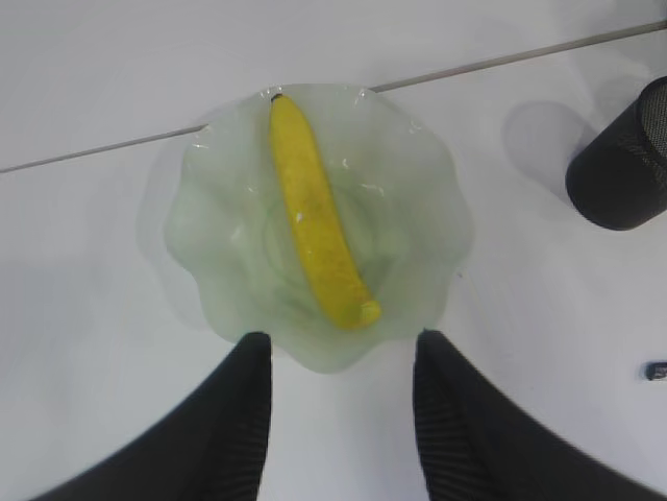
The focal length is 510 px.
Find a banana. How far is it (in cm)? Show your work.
Pixel: (315, 223)
Opposite edges: (289, 223), (334, 205)
Apparent size = sqrt((334 - 289)**2 + (223 - 205)**2) = 48 px
True size ~ 3.7 cm
Depth = focal length * true size / apparent size = 510 * 3.7 / 48 = 39.3 cm
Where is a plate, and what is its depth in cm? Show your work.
Pixel: (417, 188)
Opposite edges: (182, 165), (451, 280)
Apparent size = sqrt((451 - 182)**2 + (280 - 165)**2) = 293 px
True size ~ 21.5 cm
Depth = focal length * true size / apparent size = 510 * 21.5 / 293 = 37.4 cm
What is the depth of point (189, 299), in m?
0.394
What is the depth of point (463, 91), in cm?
48.0
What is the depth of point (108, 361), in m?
0.374
